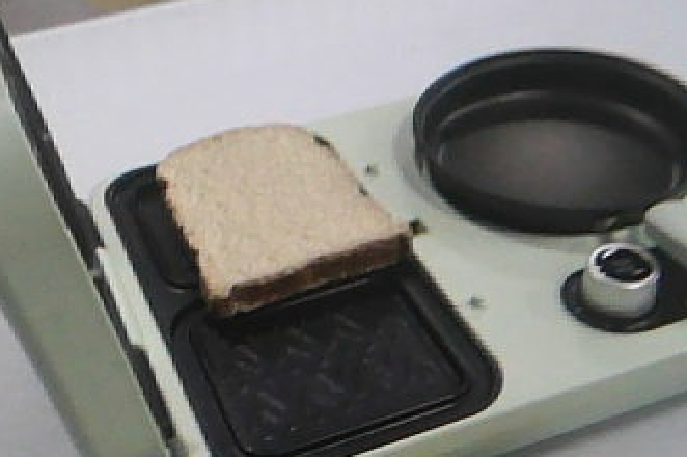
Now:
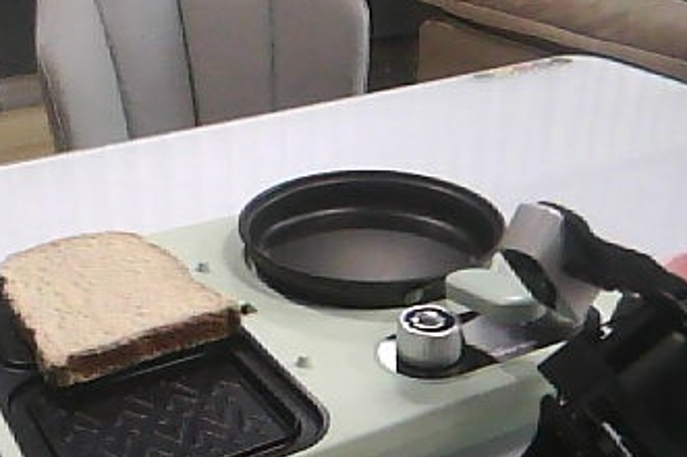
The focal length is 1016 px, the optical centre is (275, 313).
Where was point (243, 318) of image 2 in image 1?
[414, 241]
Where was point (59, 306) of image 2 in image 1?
[222, 220]
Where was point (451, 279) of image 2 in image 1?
[652, 216]
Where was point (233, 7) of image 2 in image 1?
out of view
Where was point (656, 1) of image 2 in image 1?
out of view
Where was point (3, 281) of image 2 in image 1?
[165, 184]
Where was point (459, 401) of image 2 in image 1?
[649, 364]
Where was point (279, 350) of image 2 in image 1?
[451, 284]
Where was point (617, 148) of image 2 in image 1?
out of view
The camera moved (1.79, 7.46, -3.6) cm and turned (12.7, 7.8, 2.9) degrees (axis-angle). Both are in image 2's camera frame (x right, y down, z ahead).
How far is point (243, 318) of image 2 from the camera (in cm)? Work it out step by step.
Same point in image 1: (414, 241)
Lens distortion: small
With the camera's turn undone = (414, 241) rotated by (-12.7, -7.8, -2.9) degrees = (277, 464)
Shift in y = 464 - 318 = 146 px
Pixels from centre = 464 - 313 = 151 px
Depth = (focal length * move down - pixels from centre * move ahead) / shift = (1016 * 7.46 - 151 * (-3.6)) / 146 = (7579.36 - (-543.6)) / 146 = 8122.96 / 146 = 55.6 cm
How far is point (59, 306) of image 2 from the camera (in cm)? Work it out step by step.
Same point in image 1: (222, 220)
Lens distortion: small
With the camera's turn undone = (222, 220) rotated by (-12.7, -7.8, -2.9) degrees = (81, 453)
Shift in y = 453 - 306 = 147 px
Pixels from centre = 453 - 313 = 140 px
Depth = (focal length * move down - pixels from centre * move ahead) / shift = (1016 * 7.46 - 140 * (-3.6)) / 147 = (7579.36 - (-504)) / 147 = 8083.36 / 147 = 55.0 cm
